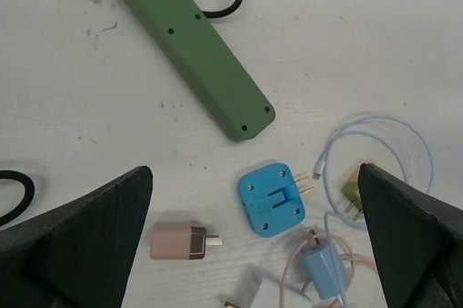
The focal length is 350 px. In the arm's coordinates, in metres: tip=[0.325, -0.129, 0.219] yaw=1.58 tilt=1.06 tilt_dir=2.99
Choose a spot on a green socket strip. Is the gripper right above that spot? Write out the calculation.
Green socket strip: at (175, 22)
Where the gripper would land: (203, 174)
Error right in the picture ≈ -0.035 m
Error up in the picture ≈ 0.135 m
Picture right, in the arm's axes = (cos(yaw), sin(yaw)) = (cos(1.58), sin(1.58)) = (-0.009, 1.000)
Picture up, in the arm's axes = (-sin(yaw), cos(yaw)) = (-1.000, -0.009)
Move = error right · picture right + error up · picture up = -0.035 · (-0.009, 1.000) + 0.135 · (-1.000, -0.009) = (-0.135, -0.036) m
Goal = tip + move = (0.325, -0.129) + (-0.135, -0.036) = (0.190, -0.165) m
Length of the move = √((-0.135)² + (-0.036)²) = 0.140 m
Lined up (within 0.02 m)? 0.140 ≥ 0.02, so no
